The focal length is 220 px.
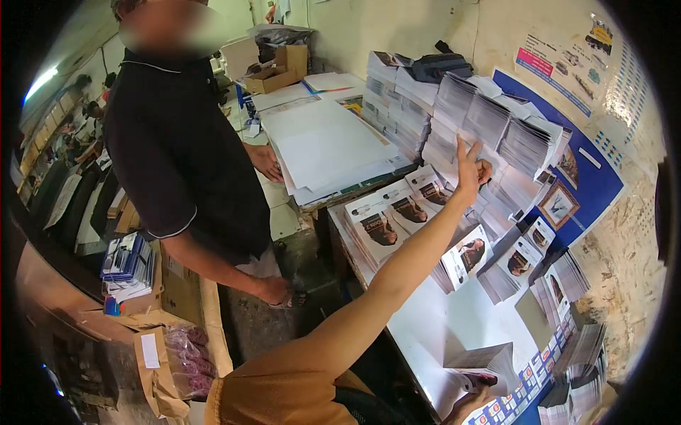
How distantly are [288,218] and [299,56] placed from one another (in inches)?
44.69

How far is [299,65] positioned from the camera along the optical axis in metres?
1.217

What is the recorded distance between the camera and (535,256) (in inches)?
16.46

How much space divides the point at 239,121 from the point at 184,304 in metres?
2.603

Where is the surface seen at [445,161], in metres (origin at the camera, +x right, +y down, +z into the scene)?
(0.309, -0.148, 0.576)

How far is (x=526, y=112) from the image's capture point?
36.8 centimetres

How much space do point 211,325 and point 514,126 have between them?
1524 millimetres

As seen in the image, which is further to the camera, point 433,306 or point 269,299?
point 269,299

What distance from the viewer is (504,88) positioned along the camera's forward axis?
1.568 feet

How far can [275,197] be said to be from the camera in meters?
1.482

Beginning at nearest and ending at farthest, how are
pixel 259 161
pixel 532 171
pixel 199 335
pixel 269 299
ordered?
pixel 532 171, pixel 269 299, pixel 259 161, pixel 199 335

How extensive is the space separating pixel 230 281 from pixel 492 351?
553 mm

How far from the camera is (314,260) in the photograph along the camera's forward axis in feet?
4.236

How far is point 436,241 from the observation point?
0.352m

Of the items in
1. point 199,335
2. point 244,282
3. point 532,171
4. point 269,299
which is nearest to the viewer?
point 532,171

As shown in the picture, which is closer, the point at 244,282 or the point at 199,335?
the point at 244,282

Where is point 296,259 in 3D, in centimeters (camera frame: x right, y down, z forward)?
(-29.0, 31.4, 139.7)

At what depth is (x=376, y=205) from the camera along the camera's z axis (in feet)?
1.807

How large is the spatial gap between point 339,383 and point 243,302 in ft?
3.188

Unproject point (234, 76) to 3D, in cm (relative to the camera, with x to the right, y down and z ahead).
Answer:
(-94.3, -120.7, 149.7)

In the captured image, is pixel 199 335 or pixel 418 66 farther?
pixel 199 335

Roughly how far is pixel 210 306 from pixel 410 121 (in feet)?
4.507

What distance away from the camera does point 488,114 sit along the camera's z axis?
367 mm
